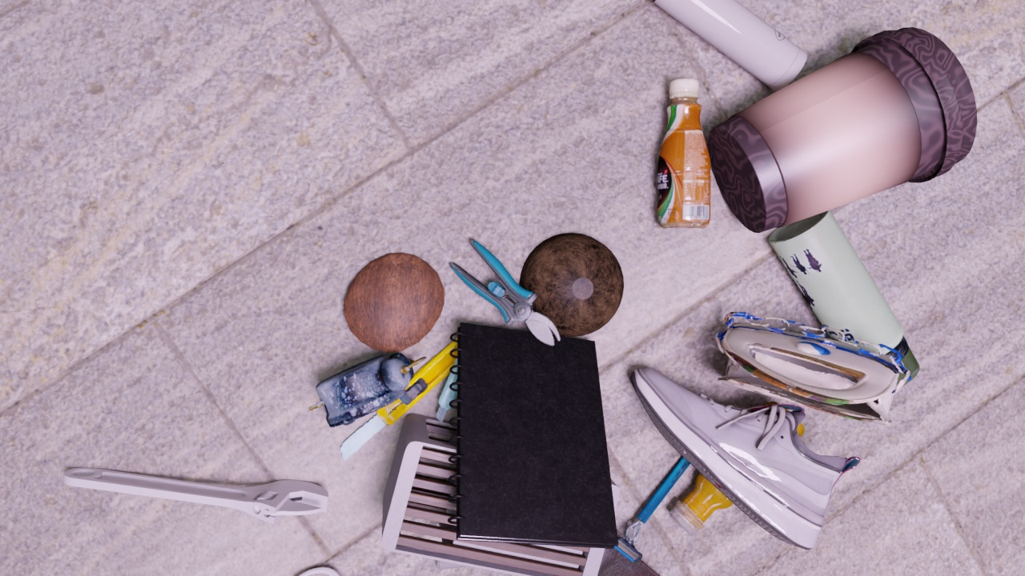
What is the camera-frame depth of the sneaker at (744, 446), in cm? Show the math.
Opposite edges: (634, 368), (822, 527)
Physical size across the line of sight ≈ 27.6 cm
Apparent size = √((822 - 634)² + (527 - 368)²) = 246 px
Focal length ≈ 730 px
Distance from the camera = focal length · physical size / apparent size = 730 · 27.6 / 246 = 81.9 cm
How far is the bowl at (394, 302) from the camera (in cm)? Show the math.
Opposite edges: (343, 302), (444, 302)
Physical size across the line of sight ≈ 11.0 cm
Apparent size = 444 - 343 = 101 px
Distance from the camera = focal length · physical size / apparent size = 730 · 11.0 / 101 = 79.5 cm
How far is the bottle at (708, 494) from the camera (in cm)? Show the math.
Opposite edges: (674, 520), (801, 423)
Physical size across the line of sight ≈ 19.1 cm
Apparent size = √((801 - 674)² + (520 - 423)²) = 160 px
Distance from the camera = focal length · physical size / apparent size = 730 · 19.1 / 160 = 87.1 cm
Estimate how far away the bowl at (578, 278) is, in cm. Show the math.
Opposite edges: (519, 283), (624, 283)
Physical size across the line of sight ≈ 11.8 cm
Apparent size = 624 - 519 = 105 px
Distance from the camera = focal length · physical size / apparent size = 730 · 11.8 / 105 = 82.0 cm
